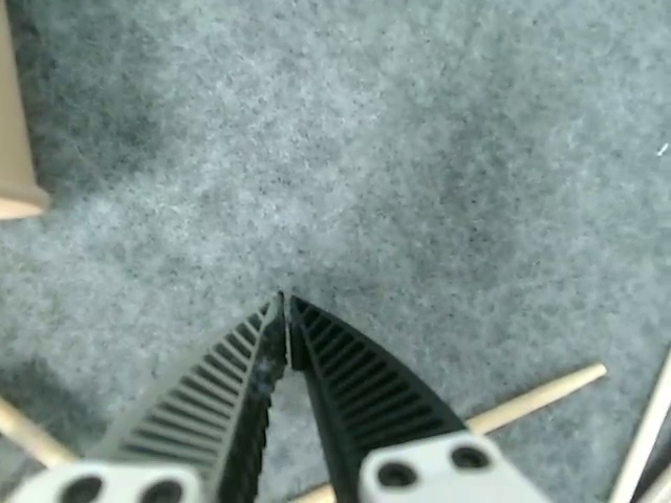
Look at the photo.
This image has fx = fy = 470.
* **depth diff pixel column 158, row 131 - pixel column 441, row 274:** -0.9 in
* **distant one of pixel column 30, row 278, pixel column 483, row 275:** Pixel column 483, row 275
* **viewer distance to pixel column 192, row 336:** 5.1 in
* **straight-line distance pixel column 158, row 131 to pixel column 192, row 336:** 2.2 in
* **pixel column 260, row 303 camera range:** 5.2 in
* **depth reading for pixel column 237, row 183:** 5.0 in
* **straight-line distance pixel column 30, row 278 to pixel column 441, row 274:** 4.4 in
